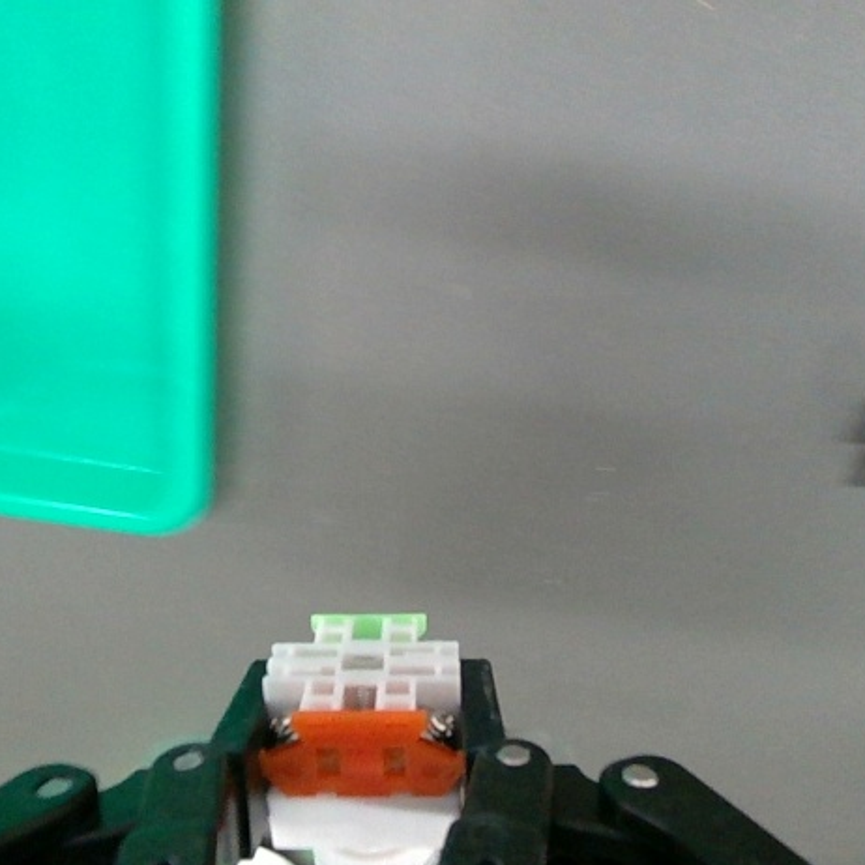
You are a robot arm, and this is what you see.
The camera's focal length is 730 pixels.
Tip to tip, the orange-red block measures about 34 mm.
The estimated depth of the orange-red block from the camera is 126 mm.
